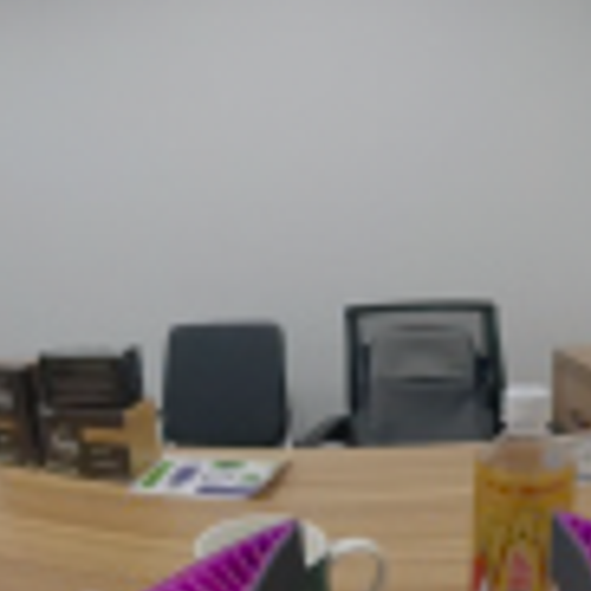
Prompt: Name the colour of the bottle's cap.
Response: White

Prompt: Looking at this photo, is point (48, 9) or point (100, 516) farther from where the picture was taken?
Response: Of the two, point (48, 9) and point (100, 516), the farther is point (48, 9).

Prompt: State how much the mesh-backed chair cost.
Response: Can't tell from the photo

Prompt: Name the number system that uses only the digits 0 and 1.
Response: Binary

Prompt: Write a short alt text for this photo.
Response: A wooden table with a mug, a drink bottle, boxes and a leaflet, with two office chairs behind it against a plain wall.

